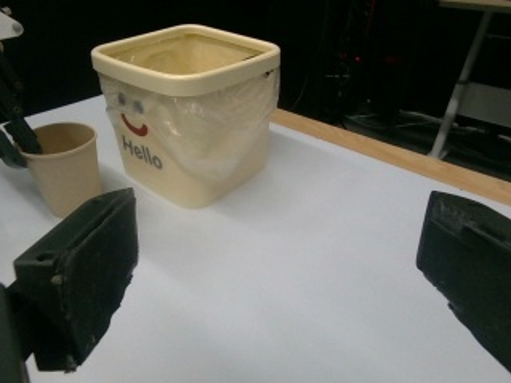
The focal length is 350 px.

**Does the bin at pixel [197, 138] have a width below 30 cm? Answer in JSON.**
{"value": true}

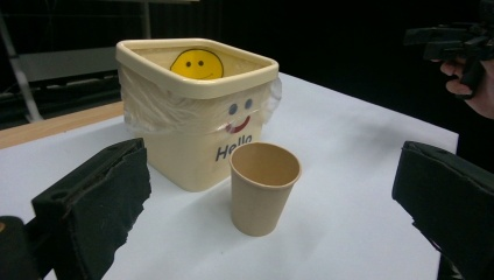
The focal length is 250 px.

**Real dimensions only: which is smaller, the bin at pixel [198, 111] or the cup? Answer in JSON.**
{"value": "cup"}

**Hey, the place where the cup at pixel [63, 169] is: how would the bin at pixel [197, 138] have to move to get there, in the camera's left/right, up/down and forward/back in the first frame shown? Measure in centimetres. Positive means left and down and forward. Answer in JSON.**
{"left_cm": 12.6, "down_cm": 2.9, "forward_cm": -0.3}

